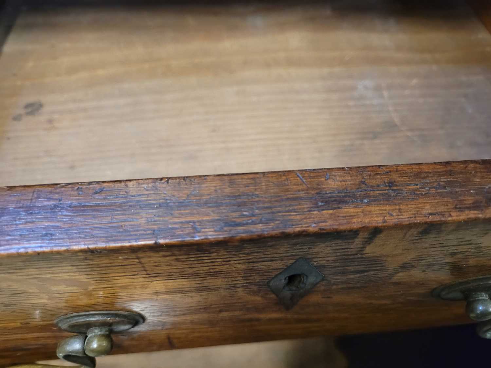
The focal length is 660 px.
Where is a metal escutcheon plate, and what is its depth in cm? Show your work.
Location: (99, 320)
Endpoints: (54, 322), (144, 318)
Apparent size = sqrt((144 - 54)**2 + (322 - 318)**2) = 90 px
Real size ~ 3.5 cm
Distance from the camera = focal length * real size / apparent size = 660 * 3.5 / 90 = 25.7 cm
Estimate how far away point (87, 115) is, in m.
0.325
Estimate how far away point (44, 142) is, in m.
0.314
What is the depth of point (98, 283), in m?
0.233
